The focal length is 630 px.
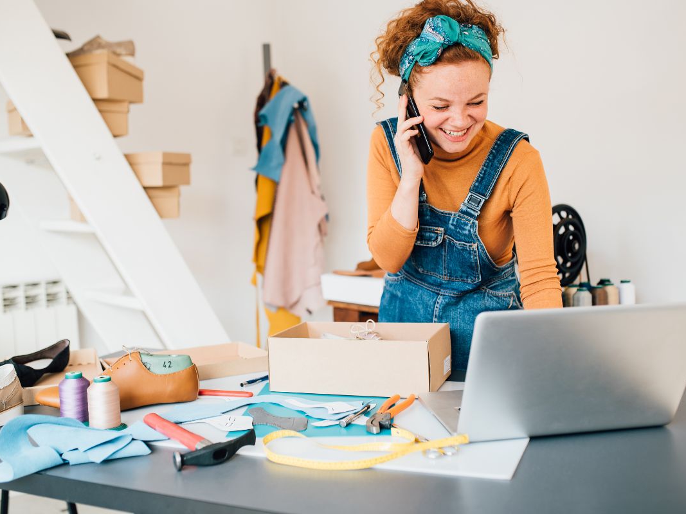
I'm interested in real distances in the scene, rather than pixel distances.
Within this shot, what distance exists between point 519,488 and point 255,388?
60cm

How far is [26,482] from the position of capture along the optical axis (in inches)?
35.3

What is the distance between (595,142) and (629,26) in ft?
1.50

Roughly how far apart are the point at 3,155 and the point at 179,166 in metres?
0.67

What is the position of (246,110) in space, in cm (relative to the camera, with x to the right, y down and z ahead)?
(-57, -87, 373)

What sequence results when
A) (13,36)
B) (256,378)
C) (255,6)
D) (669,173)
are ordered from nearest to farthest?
(256,378)
(13,36)
(669,173)
(255,6)

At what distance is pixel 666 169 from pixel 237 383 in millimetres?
1956

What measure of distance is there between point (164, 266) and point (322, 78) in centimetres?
192

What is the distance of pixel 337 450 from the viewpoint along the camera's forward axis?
915 millimetres

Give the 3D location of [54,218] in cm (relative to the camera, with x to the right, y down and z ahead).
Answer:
(-101, -14, 220)

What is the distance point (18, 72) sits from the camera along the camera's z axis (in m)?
1.84

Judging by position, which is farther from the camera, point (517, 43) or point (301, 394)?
point (517, 43)

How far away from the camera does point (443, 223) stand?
1474mm

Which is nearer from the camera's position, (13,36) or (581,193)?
(13,36)

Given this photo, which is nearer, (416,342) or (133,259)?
(416,342)

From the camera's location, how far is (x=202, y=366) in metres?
1.30

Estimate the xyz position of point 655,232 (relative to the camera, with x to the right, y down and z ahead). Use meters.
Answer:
(1.23, -0.09, 2.48)

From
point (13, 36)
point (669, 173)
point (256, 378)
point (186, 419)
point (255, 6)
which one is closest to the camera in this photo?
point (186, 419)

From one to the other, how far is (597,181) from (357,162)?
4.41 ft

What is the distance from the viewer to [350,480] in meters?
0.83

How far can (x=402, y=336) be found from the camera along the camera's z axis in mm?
1334

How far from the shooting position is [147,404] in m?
1.14

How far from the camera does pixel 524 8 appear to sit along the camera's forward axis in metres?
2.77
